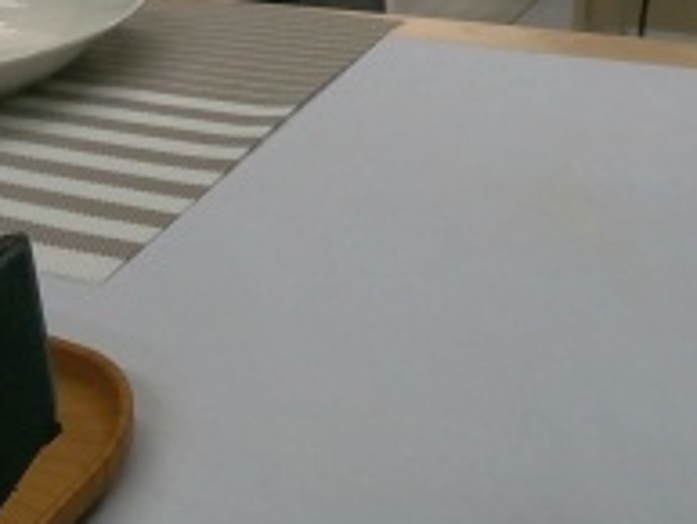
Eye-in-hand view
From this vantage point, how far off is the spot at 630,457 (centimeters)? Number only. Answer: 19.3
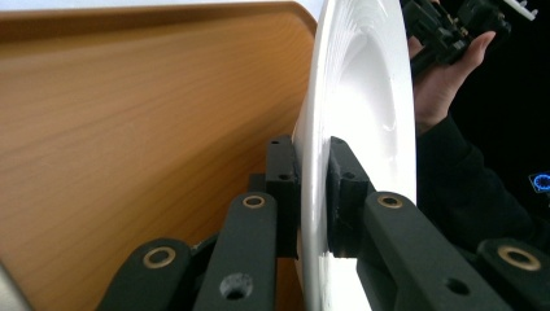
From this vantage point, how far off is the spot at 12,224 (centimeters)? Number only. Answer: 8.5
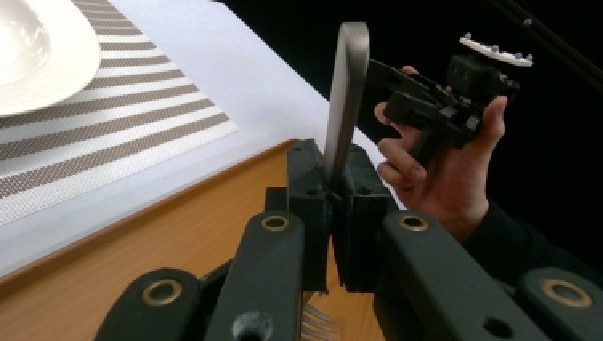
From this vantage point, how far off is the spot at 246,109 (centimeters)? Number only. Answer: 40.3
